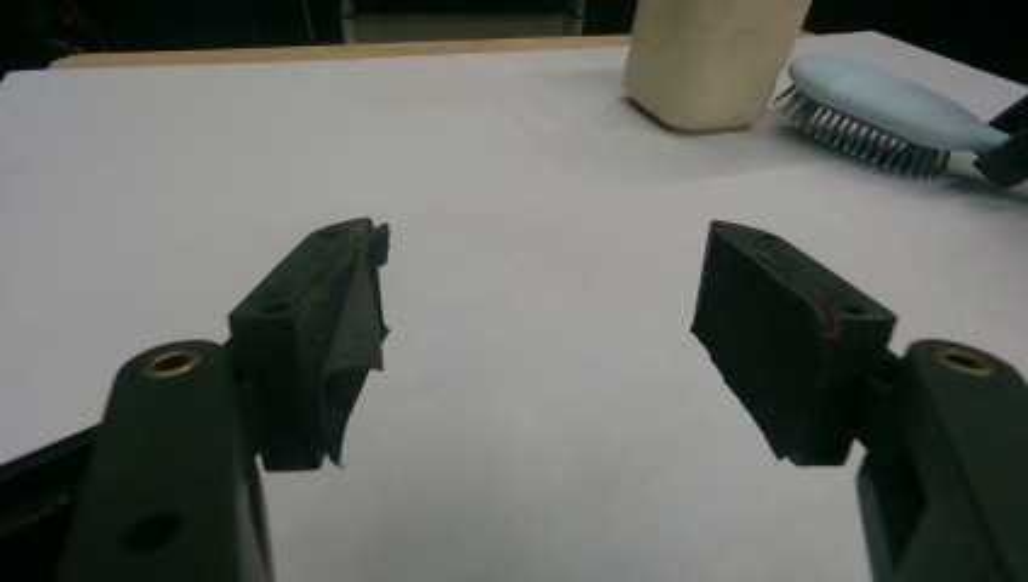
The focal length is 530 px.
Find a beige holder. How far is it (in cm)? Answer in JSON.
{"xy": [711, 44], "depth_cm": 30.0}
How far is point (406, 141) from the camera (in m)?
0.299
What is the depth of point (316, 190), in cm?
25.2
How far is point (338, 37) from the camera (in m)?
1.514
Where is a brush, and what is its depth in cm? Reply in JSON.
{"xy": [883, 120], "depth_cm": 31.1}
